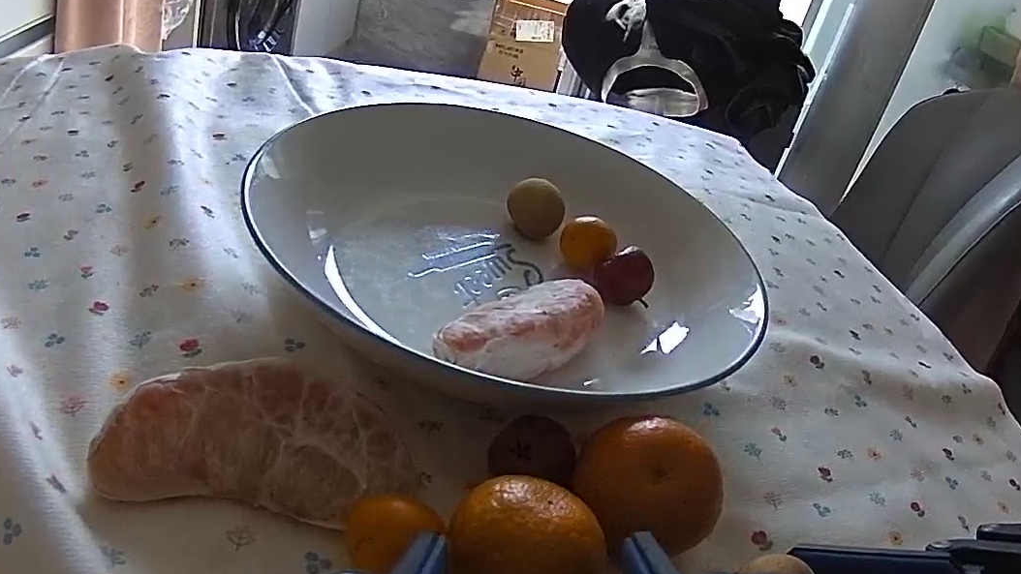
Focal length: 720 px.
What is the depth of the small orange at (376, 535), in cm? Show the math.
Actual span ≈ 2.2 cm
Edges: (348, 557), (420, 502)
Span in pixels = √((420 - 348)² + (557 - 502)²) = 91 px
Distance = focal length × actual span / span in pixels = 720 × 2.2 / 91 = 17.4 cm
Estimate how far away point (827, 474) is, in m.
0.267
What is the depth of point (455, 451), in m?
0.220
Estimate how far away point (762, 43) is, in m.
1.107
